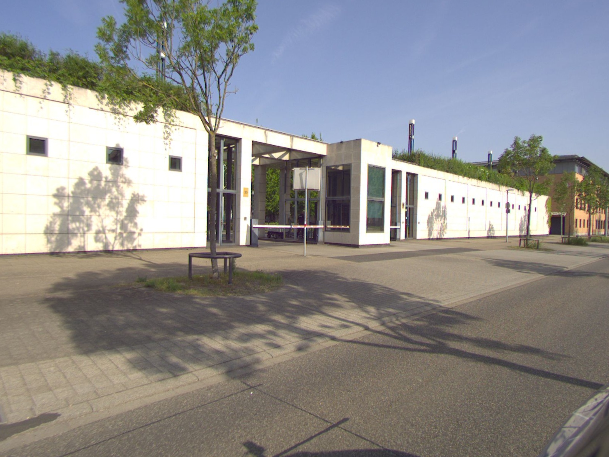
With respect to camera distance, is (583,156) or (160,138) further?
(583,156)

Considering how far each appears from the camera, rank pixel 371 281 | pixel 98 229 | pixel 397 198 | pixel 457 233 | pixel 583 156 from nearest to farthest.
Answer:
pixel 371 281 < pixel 98 229 < pixel 397 198 < pixel 457 233 < pixel 583 156

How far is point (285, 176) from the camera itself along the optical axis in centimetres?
2327

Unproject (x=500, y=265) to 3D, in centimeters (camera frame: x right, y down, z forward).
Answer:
(735, 133, 1485)

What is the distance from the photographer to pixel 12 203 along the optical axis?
11172 millimetres

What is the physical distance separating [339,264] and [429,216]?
2038 centimetres

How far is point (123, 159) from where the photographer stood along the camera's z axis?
1355 centimetres

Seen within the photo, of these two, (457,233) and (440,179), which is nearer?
(440,179)

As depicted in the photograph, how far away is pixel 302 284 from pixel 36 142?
383 inches

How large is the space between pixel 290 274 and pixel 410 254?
8.81 meters

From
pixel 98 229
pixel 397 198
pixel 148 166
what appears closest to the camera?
pixel 98 229

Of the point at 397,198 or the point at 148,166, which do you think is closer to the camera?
the point at 148,166

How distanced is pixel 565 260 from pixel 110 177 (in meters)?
19.4

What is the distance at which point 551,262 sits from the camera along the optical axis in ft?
54.8

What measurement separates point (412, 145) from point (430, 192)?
4.03 meters

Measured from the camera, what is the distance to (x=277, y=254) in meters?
14.8

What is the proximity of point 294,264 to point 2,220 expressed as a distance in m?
9.05

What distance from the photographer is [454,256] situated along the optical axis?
17.0 meters

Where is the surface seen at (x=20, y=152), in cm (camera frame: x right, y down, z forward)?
(-885, -227, 1125)

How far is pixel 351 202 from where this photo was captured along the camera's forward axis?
2051 centimetres

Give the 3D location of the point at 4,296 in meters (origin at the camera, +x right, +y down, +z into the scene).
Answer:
(-5.26, 1.15, 6.34)

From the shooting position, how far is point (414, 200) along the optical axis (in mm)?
29869

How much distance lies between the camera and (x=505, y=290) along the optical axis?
377 inches
